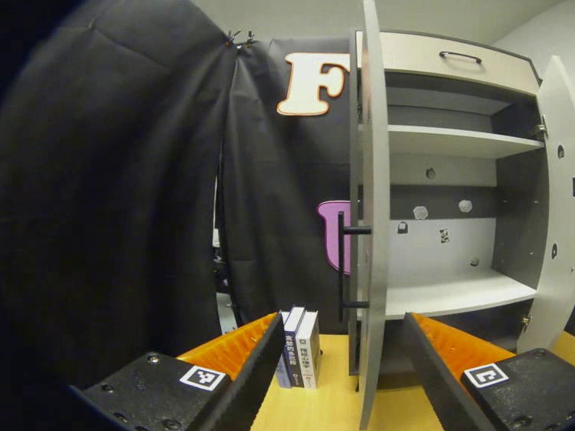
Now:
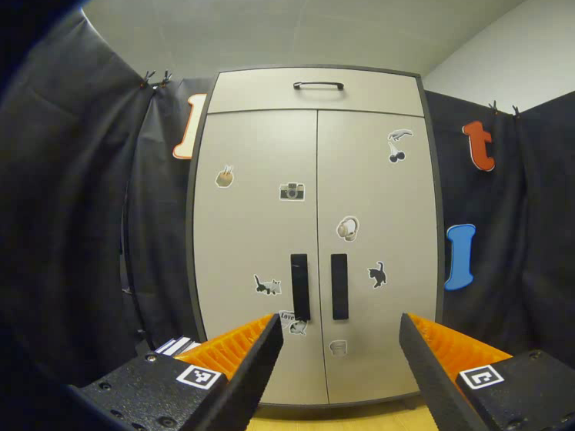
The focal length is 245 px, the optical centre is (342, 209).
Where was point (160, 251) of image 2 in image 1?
[262, 211]
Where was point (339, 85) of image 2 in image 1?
[477, 59]
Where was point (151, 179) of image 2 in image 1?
[248, 137]
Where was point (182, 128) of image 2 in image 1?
[284, 86]
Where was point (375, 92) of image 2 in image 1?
[505, 70]
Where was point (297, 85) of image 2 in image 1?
[443, 54]
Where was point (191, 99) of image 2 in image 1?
[288, 58]
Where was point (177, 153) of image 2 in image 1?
[283, 110]
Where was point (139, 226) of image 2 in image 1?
[237, 186]
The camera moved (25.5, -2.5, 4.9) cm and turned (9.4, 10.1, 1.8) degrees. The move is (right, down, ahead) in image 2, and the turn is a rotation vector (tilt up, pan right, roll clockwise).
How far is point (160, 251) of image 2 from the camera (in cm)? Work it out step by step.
Match in image 1: (262, 211)
Lens distortion: too large to triangulate
Estimated depth: about 73.3 cm
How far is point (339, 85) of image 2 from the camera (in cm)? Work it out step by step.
Match in image 1: (477, 59)
Lens distortion: too large to triangulate
Estimated depth: about 52.2 cm
